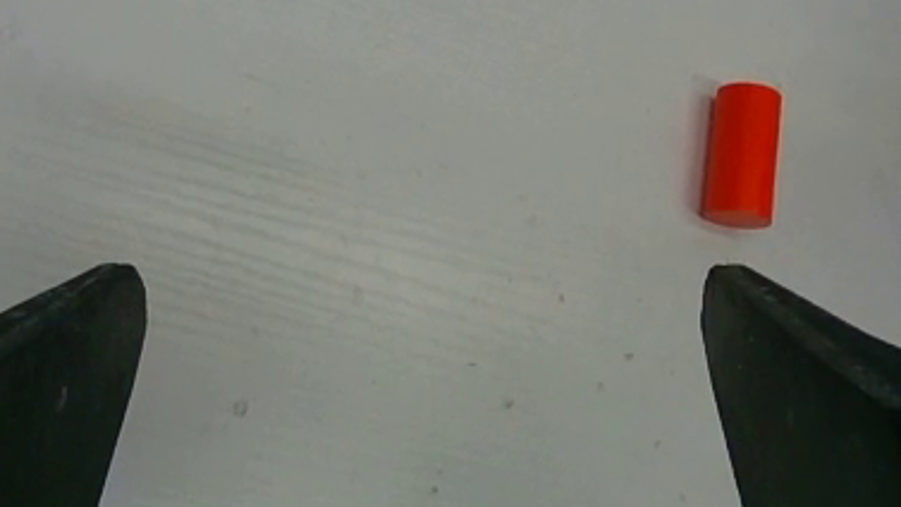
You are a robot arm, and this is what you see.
Would the red cylinder located at x=744, y=123 sit on the left once the photo is rotated through 180 degrees?
yes
Using clock directions with 12 straight ahead, is the red cylinder located at x=744, y=123 nearer 3 o'clock or 9 o'clock for someone behind the camera facing the same way?
3 o'clock
